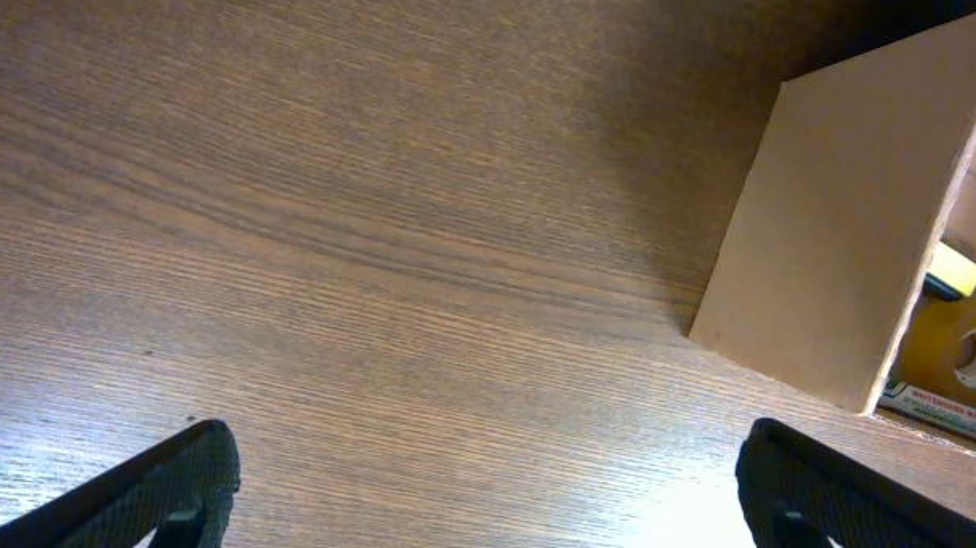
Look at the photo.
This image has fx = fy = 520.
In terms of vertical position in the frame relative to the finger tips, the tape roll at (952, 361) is further up.
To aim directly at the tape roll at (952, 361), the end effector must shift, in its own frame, down.
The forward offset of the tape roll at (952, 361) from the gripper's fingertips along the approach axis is 148mm.
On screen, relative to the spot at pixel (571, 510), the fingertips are higher.
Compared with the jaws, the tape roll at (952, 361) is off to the right.
